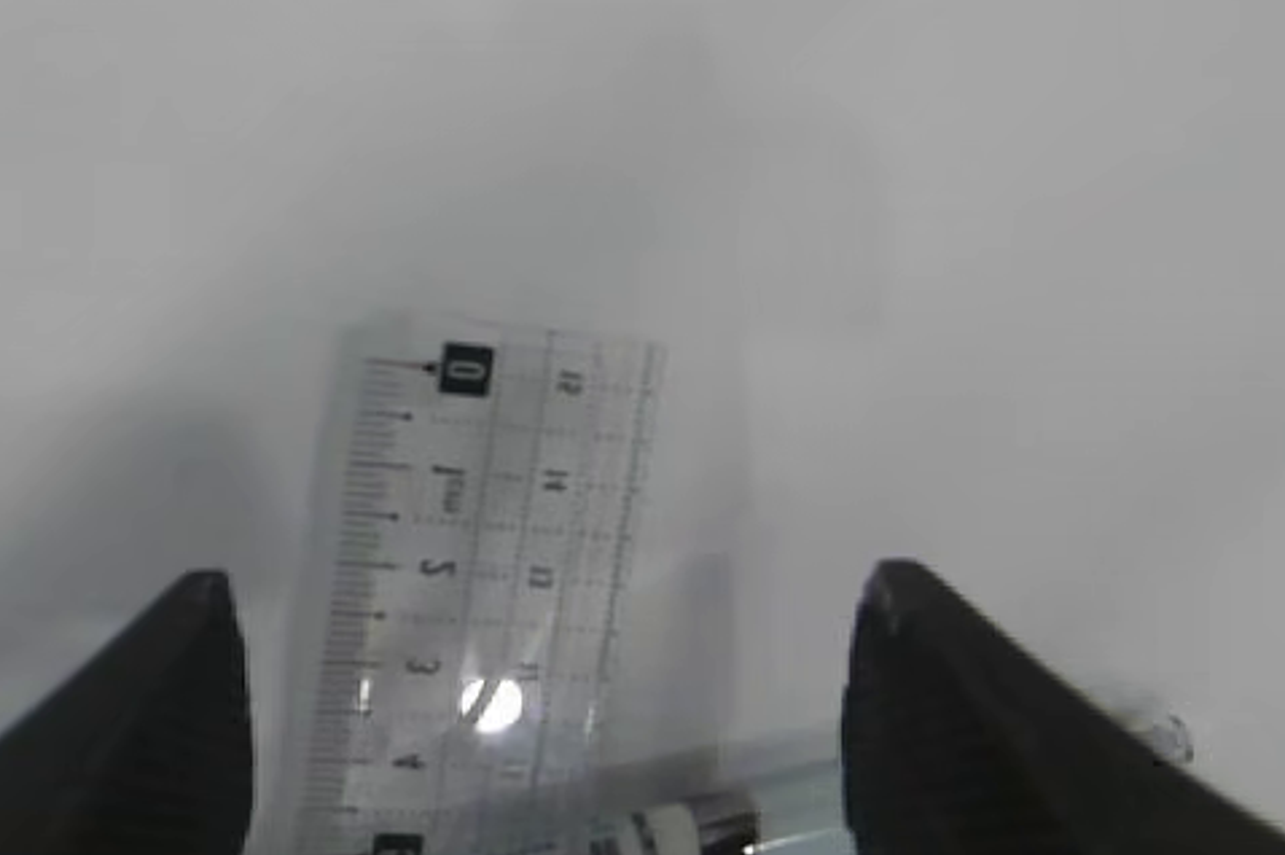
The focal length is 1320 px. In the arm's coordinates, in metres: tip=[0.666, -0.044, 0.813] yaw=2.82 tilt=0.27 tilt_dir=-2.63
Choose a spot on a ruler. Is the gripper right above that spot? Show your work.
Ruler: at (487, 453)
Spot straight below the gripper: (501, 518)
Offset right in the image ≈ -0.001 m
Offset up in the image ≈ 0.007 m
Image right, in the arm's axes = (cos(yaw), sin(yaw)) = (cos(2.82), sin(2.82)) = (-0.949, 0.316)
Image up, in the arm's axes = (-sin(yaw), cos(yaw)) = (-0.316, -0.949)
Move = offset right × image right + offset up × image up = -0.001 × (-0.949, 0.316) + 0.007 × (-0.316, -0.949) = (-0.001, -0.007) m
Target = tip + move = (0.666, -0.044) + (-0.001, -0.007) = (0.665, -0.051) m
Length of the move = √((-0.001)² + (-0.007)²) = 0.007 m
Lined up (within 0.02 m)? 0.007 < 0.02, so yes
